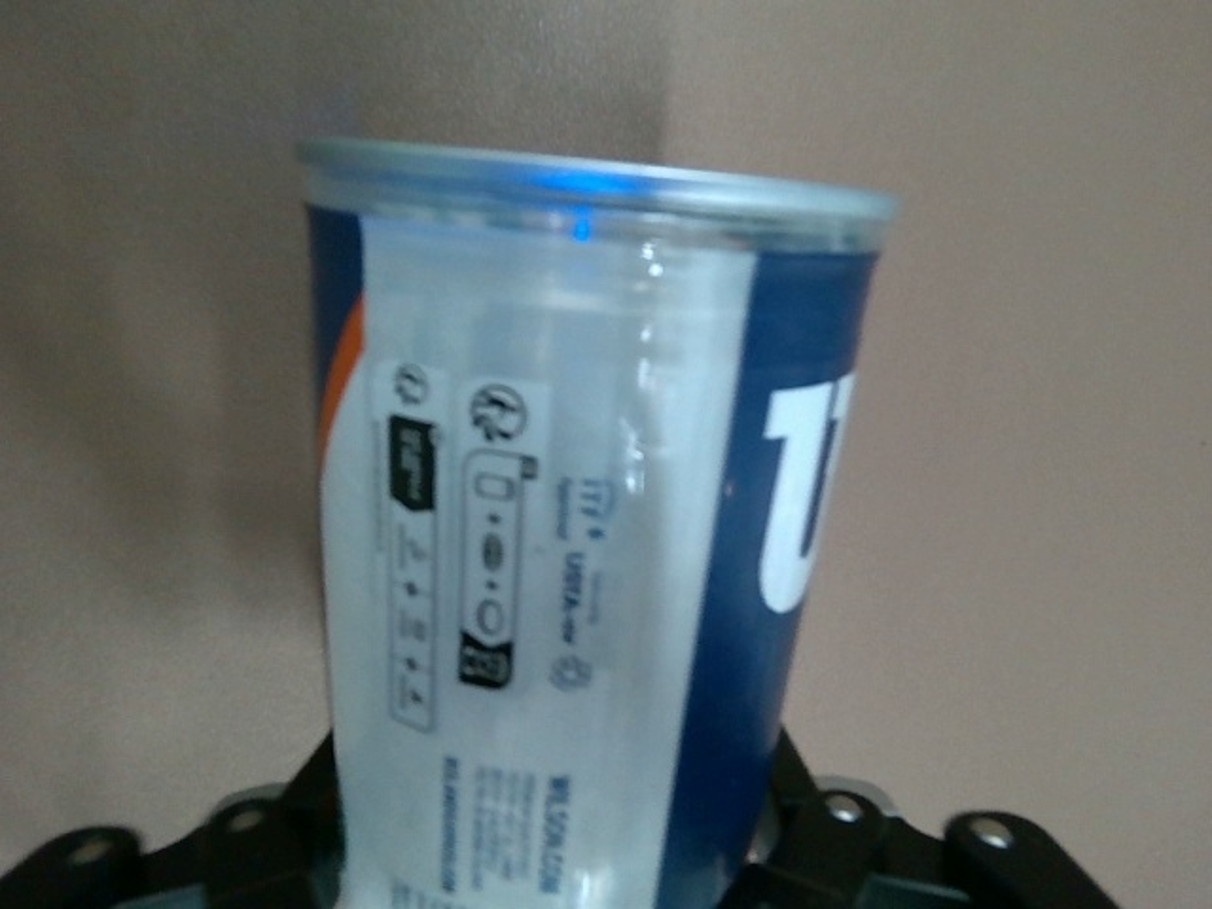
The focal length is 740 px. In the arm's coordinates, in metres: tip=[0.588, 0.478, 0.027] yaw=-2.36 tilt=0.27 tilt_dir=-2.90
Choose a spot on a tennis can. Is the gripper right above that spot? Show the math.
Tennis can: pixel (589, 550)
Going straight down, the gripper lands at: (545, 668)
Gap right in the picture ≈ -0.007 m (measured in the arm's xy plane; from this camera angle, the point appears right of the landing spot)
Gap up in the picture ≈ 0.067 m
Picture right, in the arm's axes = (cos(yaw), sin(yaw)) = (cos(-2.36), sin(-2.36)) = (-0.710, -0.704)
Picture up, in the arm's axes = (-sin(yaw), cos(yaw)) = (0.704, -0.710)
Move = gap right × picture right + gap up × picture up = -0.007 × (-0.710, -0.704) + 0.067 × (0.704, -0.710) = (0.052, -0.043) m
Target = tip + move = (0.588, 0.478) + (0.052, -0.043) = (0.640, 0.435) m
Distance to move = √(0.052² + (-0.043)²) = 0.067 m
Lined up (within 0.02 m)? 0.067 ≥ 0.02, so no
